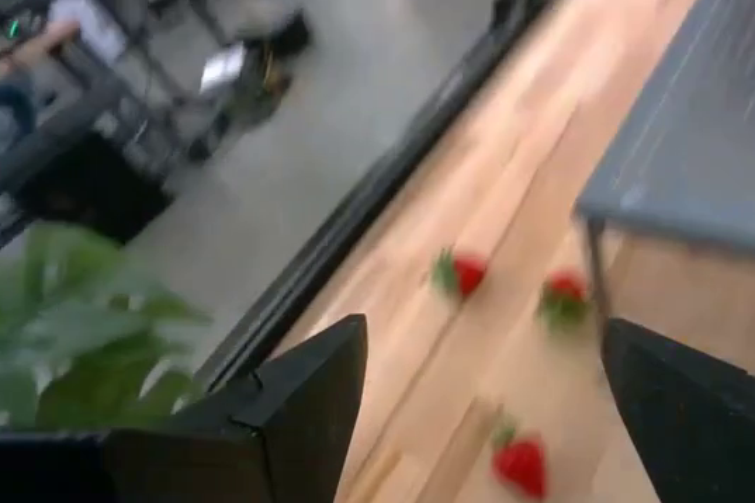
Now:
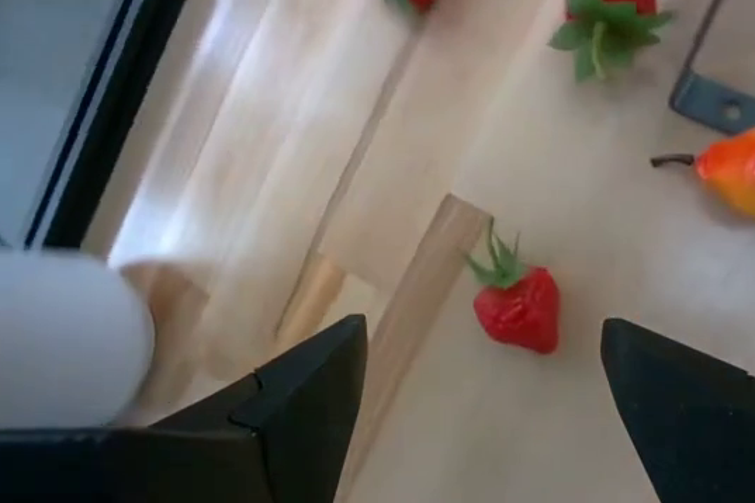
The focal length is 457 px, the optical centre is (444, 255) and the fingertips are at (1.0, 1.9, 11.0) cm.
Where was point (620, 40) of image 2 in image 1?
[571, 312]
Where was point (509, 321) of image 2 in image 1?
[513, 465]
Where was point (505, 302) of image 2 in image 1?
[510, 455]
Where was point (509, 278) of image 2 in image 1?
[513, 439]
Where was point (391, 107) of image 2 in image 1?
[441, 351]
